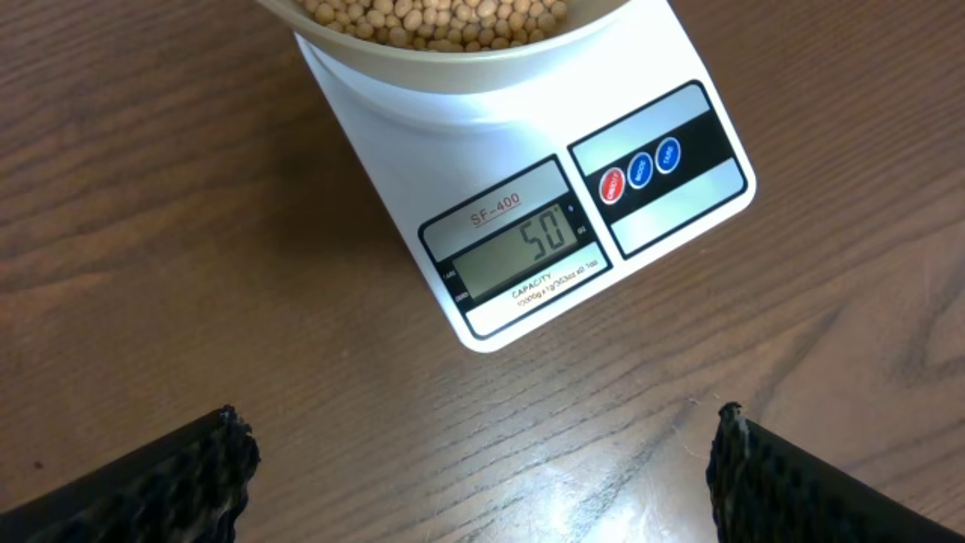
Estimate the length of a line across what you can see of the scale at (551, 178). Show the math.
Actual span: about 15.3 cm
Edge pixels: (384, 201), (686, 36)
Apparent span = sqrt((686 - 384)^2 + (201 - 36)^2) = 344 px
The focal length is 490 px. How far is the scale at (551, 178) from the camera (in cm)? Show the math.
Depth = focal length * actual span / apparent span = 490 * 15.3 / 344 = 21.8 cm
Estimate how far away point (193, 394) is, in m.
0.213
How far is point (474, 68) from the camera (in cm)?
13.7
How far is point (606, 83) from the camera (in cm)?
21.4
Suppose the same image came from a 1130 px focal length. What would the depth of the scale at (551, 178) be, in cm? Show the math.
Depth = focal length * actual span / apparent span = 1130 * 15.3 / 344 = 50.3 cm
